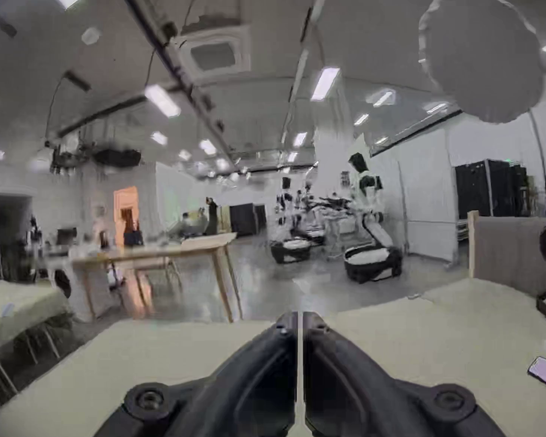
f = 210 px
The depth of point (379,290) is 194 cm.
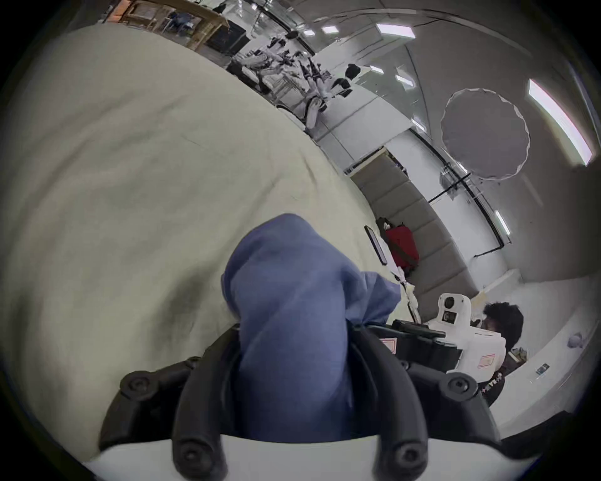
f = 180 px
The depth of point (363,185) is 119 cm.
